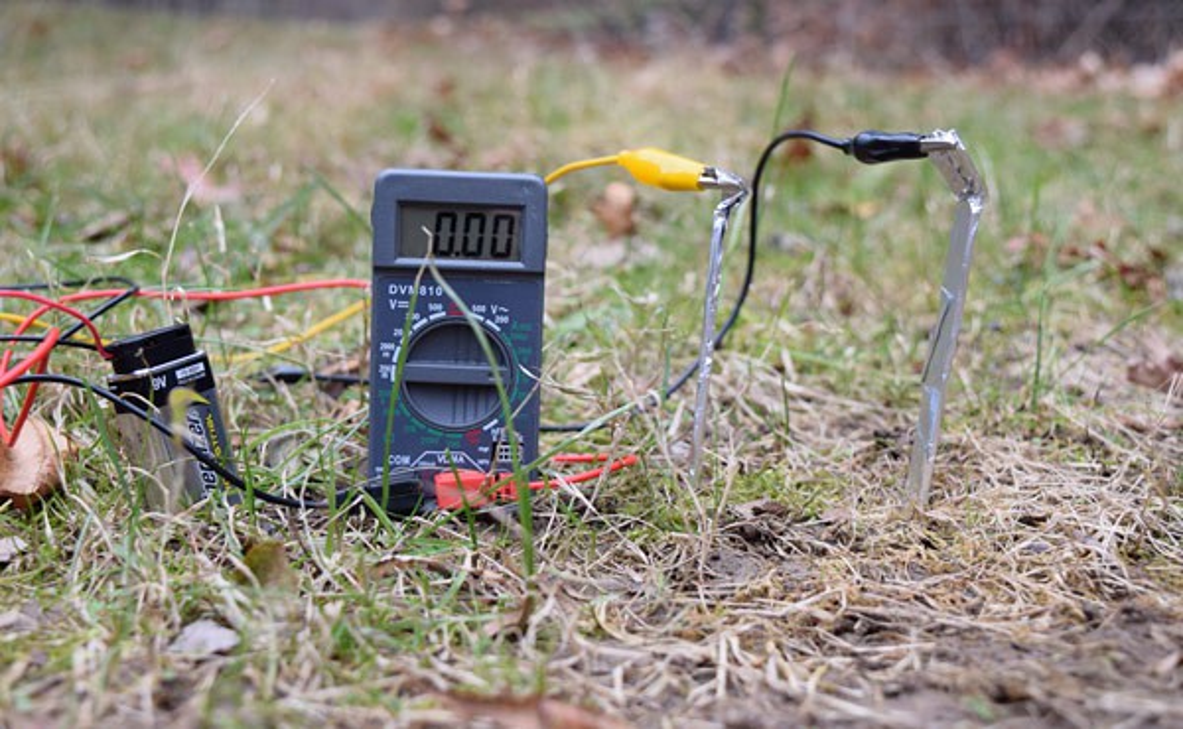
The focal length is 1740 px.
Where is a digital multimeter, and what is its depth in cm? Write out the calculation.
Position in the image: (440, 331)
Edges: (417, 497), (464, 174)
Size in the image = √((464 - 417)² + (497 - 174)²) = 326 px
Physical size ≈ 8.9 cm
Depth = focal length · physical size / size in the image = 1740 · 8.9 / 326 = 47.5 cm
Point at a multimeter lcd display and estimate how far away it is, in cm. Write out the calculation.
Position in the image: (460, 231)
Edges: (399, 229), (521, 235)
Size in the image = √((521 - 399)² + (235 - 229)²) = 122 px
Physical size ≈ 3.3 cm
Depth = focal length · physical size / size in the image = 1740 · 3.3 / 122 = 47.1 cm
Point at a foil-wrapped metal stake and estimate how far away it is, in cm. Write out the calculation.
Position in the image: (951, 304)
Edges: (923, 501), (959, 138)
Size in the image = √((959 - 923)² + (501 - 138)²) = 365 px
Physical size ≈ 9.7 cm
Depth = focal length · physical size / size in the image = 1740 · 9.7 / 365 = 46.2 cm
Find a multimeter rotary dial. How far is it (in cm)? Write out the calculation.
Position in the image: (454, 375)
Edges: (432, 322), (476, 424)
Size in the image = √((476 - 432)² + (424 - 322)²) = 111 px
Physical size ≈ 3.1 cm
Depth = focal length · physical size / size in the image = 1740 · 3.1 / 111 = 48.6 cm
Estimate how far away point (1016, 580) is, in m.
0.444
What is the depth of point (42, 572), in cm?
44.0
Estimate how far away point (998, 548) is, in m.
0.464
